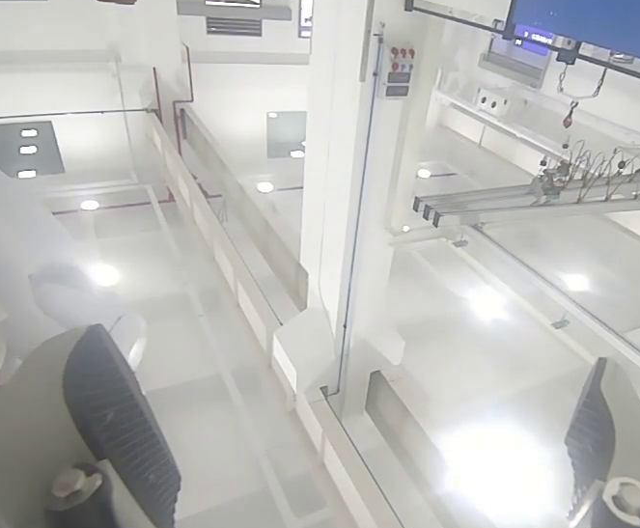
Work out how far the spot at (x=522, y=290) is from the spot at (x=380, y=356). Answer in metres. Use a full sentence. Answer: Measured in 3D, the distance from the spot at (x=522, y=290) to the spot at (x=380, y=356) is 1.92 m.
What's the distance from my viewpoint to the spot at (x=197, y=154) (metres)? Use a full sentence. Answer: The distance from the camera to the spot at (x=197, y=154) comes out to 7.90 m.
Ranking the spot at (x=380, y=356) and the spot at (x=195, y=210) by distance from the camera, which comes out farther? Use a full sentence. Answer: Given the spot at (x=380, y=356) and the spot at (x=195, y=210), the farther one from the lens is the spot at (x=195, y=210).
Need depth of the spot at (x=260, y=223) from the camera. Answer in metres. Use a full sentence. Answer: The z-distance from the camera to the spot at (x=260, y=223) is 7.09 m.
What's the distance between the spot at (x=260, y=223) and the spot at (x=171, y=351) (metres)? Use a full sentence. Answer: A string stretched from the spot at (x=260, y=223) to the spot at (x=171, y=351) would measure 2.26 m.
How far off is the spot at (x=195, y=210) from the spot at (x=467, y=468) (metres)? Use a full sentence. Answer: Between the spot at (x=467, y=468) and the spot at (x=195, y=210), the distance is 5.25 m.
